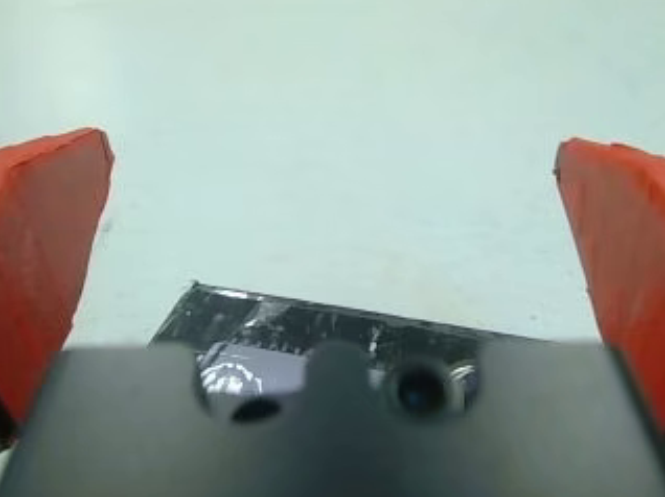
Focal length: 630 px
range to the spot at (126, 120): 28 centimeters
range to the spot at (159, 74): 33 centimeters
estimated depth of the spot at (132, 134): 27 centimeters
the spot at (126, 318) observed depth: 18 centimeters
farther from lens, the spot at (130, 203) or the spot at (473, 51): The spot at (473, 51)
